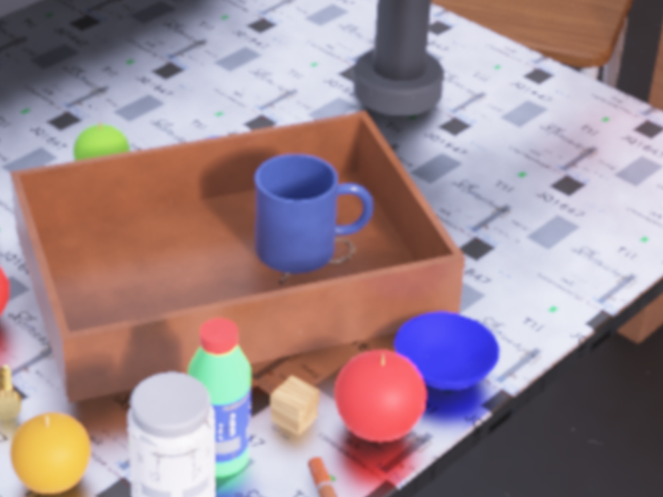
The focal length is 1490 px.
(1) For the log: distance between the spot at pixel (100, 435) and the bottle at (225, 392) (meters)? Answer in JSON.
Solution: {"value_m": 0.15}
(2) the depth at the bottle at (225, 392) (meters)? Answer in JSON.
Solution: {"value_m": 1.21}
(3) Quick one: depth of the spot at pixel (290, 91) (meters)? Answer in JSON.
Solution: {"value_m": 1.74}
(4) quick q: the spot at pixel (110, 148) farther from cam than the spot at pixel (100, 435)? Answer in JSON.
Solution: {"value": true}
(5) Compute the depth of the spot at pixel (154, 154) in camera coordinates. In meters, please. Answer in JSON.
Solution: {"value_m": 1.51}
(6) the depth at the spot at pixel (251, 352) (meters)? Answer in JSON.
Solution: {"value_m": 1.37}
